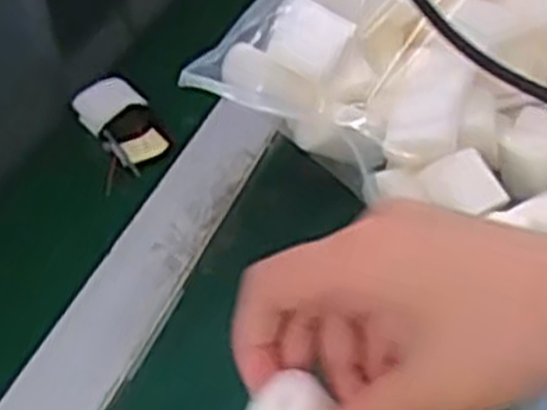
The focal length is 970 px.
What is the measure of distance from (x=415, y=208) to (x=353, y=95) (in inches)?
7.88

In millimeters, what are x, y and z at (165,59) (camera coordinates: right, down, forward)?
(-153, -207, 1401)

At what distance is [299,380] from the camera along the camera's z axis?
309 mm

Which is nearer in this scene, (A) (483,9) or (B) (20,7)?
(A) (483,9)

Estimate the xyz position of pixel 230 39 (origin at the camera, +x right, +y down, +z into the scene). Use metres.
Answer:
(-0.020, -0.080, 0.476)

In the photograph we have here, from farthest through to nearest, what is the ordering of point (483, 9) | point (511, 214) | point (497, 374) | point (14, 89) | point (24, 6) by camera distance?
point (14, 89), point (24, 6), point (483, 9), point (511, 214), point (497, 374)

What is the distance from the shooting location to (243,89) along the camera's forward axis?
1.540 ft

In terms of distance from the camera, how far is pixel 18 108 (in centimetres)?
158.6

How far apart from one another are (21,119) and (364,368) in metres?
1.374

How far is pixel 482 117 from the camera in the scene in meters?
0.479

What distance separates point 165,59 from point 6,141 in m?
0.400

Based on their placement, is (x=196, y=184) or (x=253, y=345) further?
(x=196, y=184)

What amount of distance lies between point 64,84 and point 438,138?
1.111 m

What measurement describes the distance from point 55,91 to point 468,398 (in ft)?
4.301

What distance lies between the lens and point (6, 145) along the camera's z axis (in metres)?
1.667

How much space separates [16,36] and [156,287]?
1.060 metres

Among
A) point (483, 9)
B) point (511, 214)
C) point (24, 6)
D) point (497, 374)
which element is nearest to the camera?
point (497, 374)

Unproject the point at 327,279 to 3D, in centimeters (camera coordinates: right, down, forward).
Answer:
(1.6, 2.3, 29.2)

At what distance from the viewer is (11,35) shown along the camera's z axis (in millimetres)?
1452

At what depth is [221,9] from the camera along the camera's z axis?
133.0cm

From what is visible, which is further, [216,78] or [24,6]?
[24,6]

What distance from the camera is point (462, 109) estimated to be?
1.562 ft

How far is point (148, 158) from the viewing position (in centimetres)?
59.3
